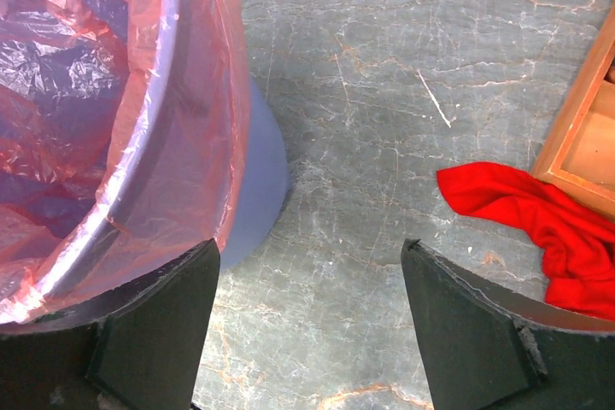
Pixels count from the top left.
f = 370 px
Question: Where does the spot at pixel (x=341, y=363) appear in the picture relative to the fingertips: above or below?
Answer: Below

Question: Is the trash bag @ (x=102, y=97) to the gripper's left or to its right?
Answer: Left

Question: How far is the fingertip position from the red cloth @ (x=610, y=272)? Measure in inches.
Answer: Approx. 11.6 in

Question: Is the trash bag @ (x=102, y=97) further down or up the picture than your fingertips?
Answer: Up

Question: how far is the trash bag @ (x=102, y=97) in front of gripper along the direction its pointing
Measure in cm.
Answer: Approx. 13.5 cm

